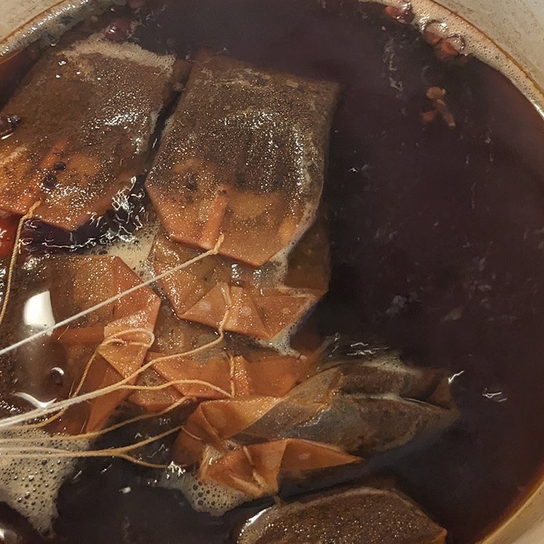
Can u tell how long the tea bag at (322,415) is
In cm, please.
around 7.3 centimetres

